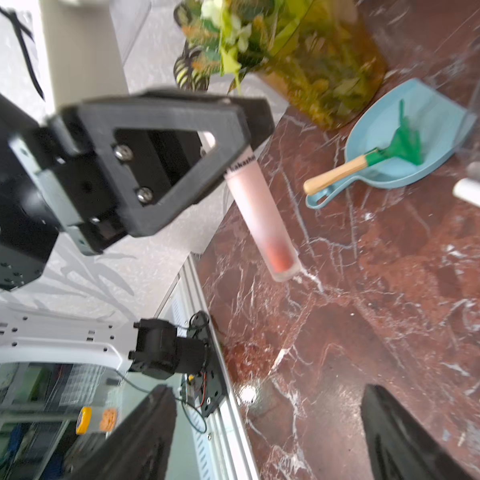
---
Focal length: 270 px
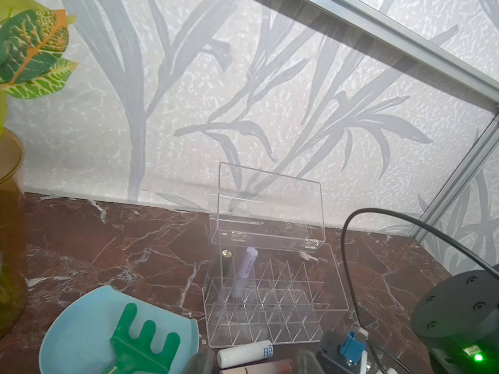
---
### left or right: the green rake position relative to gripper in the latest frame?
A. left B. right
A

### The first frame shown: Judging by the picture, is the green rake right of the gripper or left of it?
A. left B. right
B

